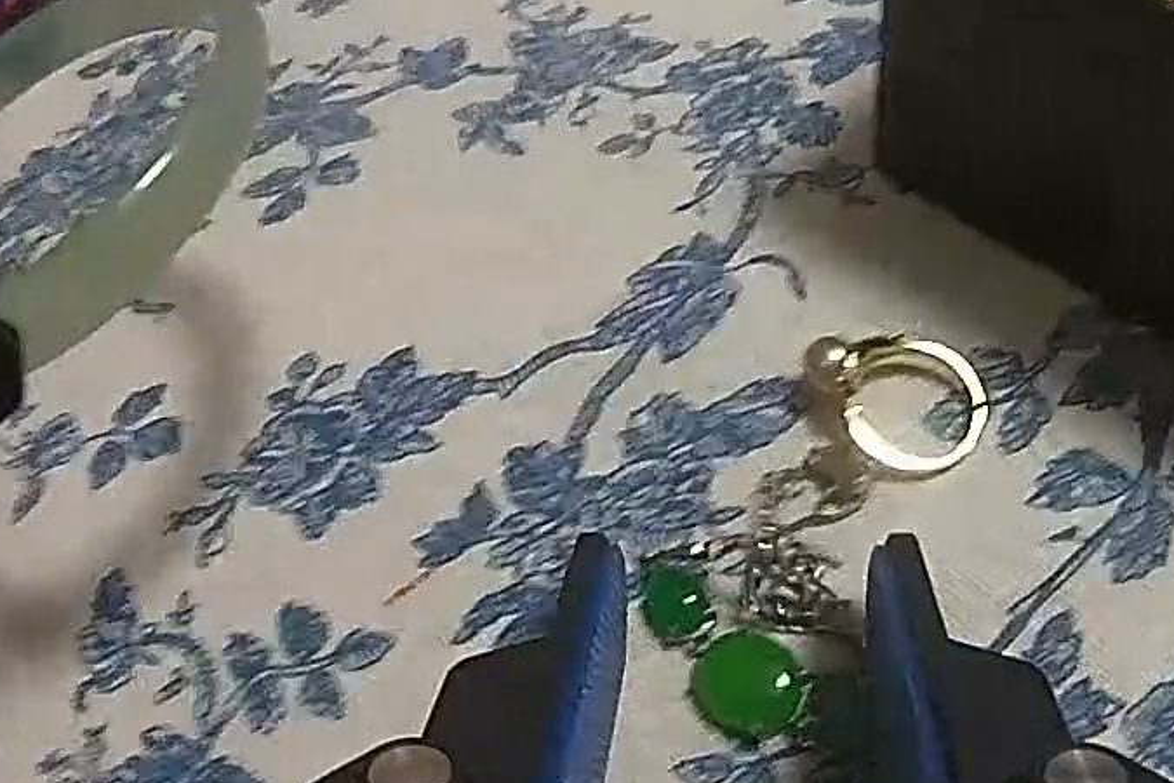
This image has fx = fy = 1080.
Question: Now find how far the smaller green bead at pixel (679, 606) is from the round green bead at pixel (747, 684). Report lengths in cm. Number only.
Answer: 1.4

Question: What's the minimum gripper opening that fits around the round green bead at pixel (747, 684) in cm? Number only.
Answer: 1.4

